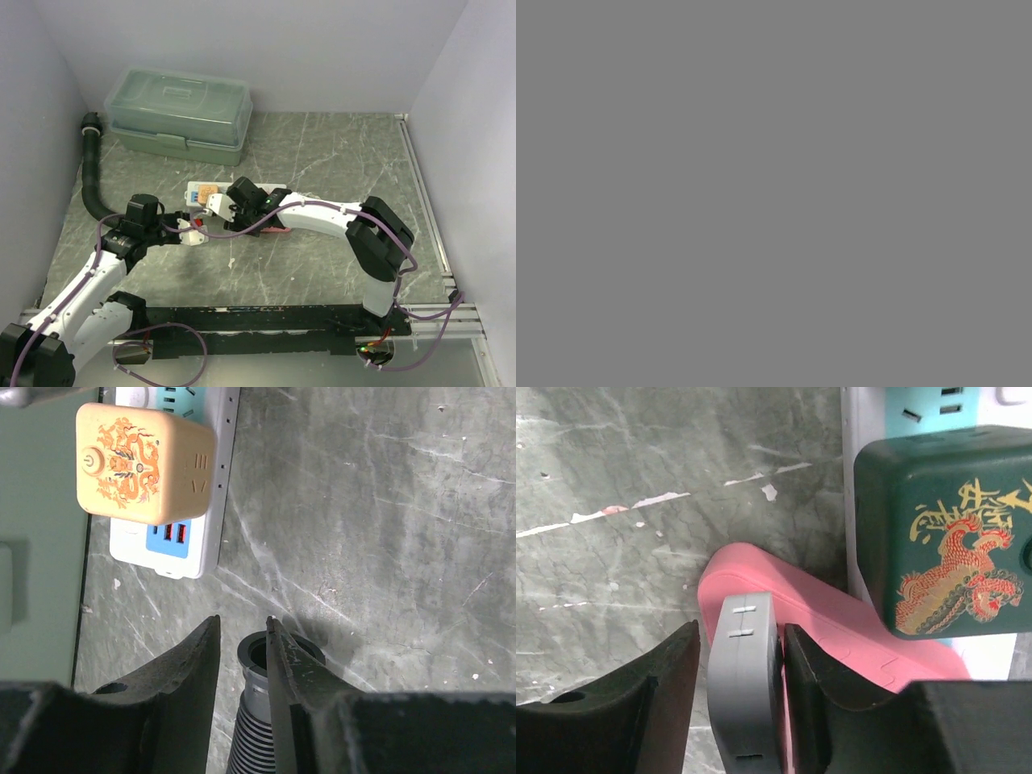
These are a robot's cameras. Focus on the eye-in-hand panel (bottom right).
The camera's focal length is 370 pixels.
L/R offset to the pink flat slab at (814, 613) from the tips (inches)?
right: 1 inch
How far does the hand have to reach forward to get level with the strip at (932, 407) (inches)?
2 inches
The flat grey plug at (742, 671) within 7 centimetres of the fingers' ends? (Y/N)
Y
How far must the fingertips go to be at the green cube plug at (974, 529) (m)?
0.09 metres
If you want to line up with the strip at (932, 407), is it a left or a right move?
right
